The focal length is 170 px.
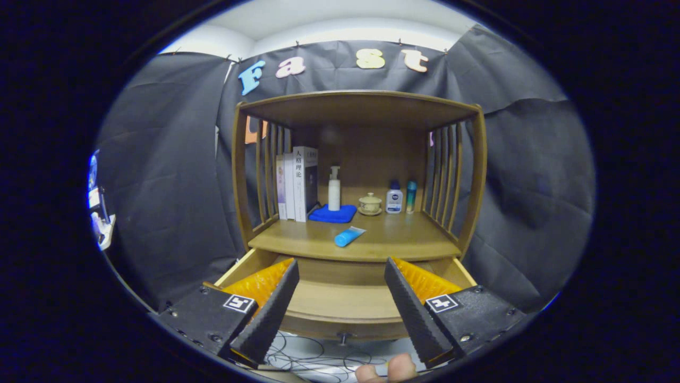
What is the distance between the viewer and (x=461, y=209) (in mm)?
875

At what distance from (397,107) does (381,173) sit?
12.82 inches

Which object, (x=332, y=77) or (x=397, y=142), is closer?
(x=397, y=142)

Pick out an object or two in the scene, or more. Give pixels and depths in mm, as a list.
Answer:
- countertop stand books (297, 184): 504 mm
- small white bottle (394, 198): 610 mm
- blue cloth (333, 214): 552 mm
- bare wooden drawer floor (340, 298): 329 mm
- blue tube (348, 236): 385 mm
- lidded cup (370, 204): 580 mm

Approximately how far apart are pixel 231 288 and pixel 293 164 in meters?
0.457

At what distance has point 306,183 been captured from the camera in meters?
0.534

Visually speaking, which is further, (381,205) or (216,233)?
(216,233)

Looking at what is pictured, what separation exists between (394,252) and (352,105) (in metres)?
0.396

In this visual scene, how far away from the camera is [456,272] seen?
28.3 cm

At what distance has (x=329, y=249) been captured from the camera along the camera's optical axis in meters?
0.364

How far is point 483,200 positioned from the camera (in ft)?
2.383

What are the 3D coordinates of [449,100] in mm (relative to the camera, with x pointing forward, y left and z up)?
(246, -214, 219)

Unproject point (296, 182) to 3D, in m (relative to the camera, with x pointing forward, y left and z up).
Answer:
(0.503, 0.147, 0.042)

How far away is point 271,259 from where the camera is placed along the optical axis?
17.07 inches

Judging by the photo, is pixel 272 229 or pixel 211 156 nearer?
pixel 272 229

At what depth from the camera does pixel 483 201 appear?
0.725 metres

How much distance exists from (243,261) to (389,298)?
13.69 inches

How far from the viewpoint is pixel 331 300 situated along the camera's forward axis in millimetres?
320
